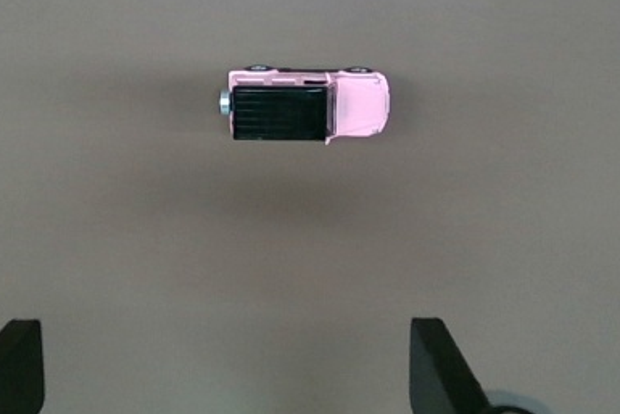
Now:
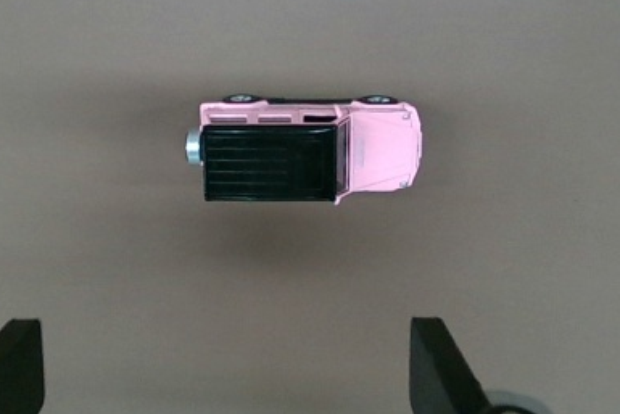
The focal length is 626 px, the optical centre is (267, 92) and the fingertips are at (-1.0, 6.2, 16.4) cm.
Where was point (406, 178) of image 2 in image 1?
[377, 126]
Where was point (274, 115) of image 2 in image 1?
[283, 79]
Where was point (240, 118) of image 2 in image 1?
[259, 81]
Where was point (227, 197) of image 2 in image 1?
[249, 137]
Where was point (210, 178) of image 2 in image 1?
[237, 123]
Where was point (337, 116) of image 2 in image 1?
[327, 81]
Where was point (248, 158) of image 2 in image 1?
[265, 109]
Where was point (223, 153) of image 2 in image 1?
[247, 106]
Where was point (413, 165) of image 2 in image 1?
[382, 117]
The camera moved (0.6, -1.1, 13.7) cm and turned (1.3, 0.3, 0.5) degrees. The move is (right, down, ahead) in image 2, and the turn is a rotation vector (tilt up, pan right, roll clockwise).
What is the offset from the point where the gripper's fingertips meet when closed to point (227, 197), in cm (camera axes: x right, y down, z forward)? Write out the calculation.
Same point in image 1: (249, 137)
Lens distortion: small
Corrected for the turn = (249, 137) rotated by (-1.3, -0.3, -0.5) degrees = (246, 151)
Shift in y = 151 - 197 = -46 px
Pixels from centre = 151 - 92 = 59 px
Depth = (focal length * move down - pixels from centre * move ahead) / shift = (626 * (-1.1) - 59 * 13.7) / (-46) = (-688.6 - 808.3) / (-46) = -1496.9 / (-46) = 32.5 cm
Right of the camera = (x - centre x) * depth / focal length = (227 - 267) * 32.5 / 626 = -2.1 cm
Down from the camera = (y - centre y) * depth / focal length = (197 - 92) * 32.5 / 626 = 5.5 cm
Offset = (right, down, depth) - fingertips = (-2.1, 5.5, 32.5) - (-1.0, 6.2, 16.4) = (-1.1, -0.7, 16.1) cm
Between the fingers? no
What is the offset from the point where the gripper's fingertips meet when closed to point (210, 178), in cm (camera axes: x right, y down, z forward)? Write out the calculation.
Same point in image 1: (237, 123)
Lens distortion: small
Corrected for the turn = (237, 123) rotated by (-1.3, -0.3, -0.5) degrees = (234, 138)
Shift in y = 138 - 178 = -40 px
Pixels from centre = 138 - 92 = 46 px
Depth = (focal length * move down - pixels from centre * move ahead) / shift = (626 * (-1.1) - 46 * 13.7) / (-40) = (-688.6 - 630.2) / (-40) = -1318.8 / (-40) = 33.0 cm
Right of the camera = (x - centre x) * depth / focal length = (210 - 267) * 33.0 / 626 = -3.0 cm
Down from the camera = (y - centre y) * depth / focal length = (178 - 92) * 33.0 / 626 = 4.5 cm
Offset = (right, down, depth) - fingertips = (-3.0, 4.5, 33.0) - (-1.0, 6.2, 16.4) = (-2.0, -1.7, 16.6) cm
Between the fingers? no
